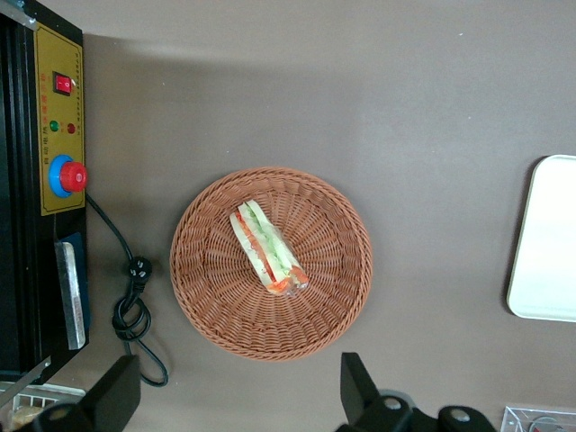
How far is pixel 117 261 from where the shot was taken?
56.3 centimetres

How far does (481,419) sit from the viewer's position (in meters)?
0.097

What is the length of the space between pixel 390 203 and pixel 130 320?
465 millimetres

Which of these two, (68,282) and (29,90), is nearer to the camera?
(29,90)

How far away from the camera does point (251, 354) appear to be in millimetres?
527

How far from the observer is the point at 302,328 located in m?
0.553

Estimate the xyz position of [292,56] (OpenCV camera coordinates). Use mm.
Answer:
(2, -243, 516)

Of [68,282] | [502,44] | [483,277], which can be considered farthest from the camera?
[483,277]

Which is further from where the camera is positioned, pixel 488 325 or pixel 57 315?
pixel 488 325

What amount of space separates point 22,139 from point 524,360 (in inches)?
31.87

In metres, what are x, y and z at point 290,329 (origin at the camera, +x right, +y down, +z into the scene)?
(0.000, 0.175, 0.557)

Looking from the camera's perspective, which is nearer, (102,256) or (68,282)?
(68,282)

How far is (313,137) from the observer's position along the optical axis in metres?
0.533

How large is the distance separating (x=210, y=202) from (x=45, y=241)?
21.8 cm

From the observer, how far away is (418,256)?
56.3 cm

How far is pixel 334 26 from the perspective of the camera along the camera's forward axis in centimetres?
50.9

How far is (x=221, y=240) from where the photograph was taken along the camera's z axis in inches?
21.37

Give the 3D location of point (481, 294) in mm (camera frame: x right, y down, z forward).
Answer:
(314, 123, 572)

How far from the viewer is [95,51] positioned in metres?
0.514

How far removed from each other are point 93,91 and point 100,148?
85mm

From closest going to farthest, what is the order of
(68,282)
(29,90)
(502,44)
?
1. (29,90)
2. (68,282)
3. (502,44)

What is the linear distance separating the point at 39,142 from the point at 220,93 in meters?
0.245

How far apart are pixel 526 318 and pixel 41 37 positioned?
808 millimetres
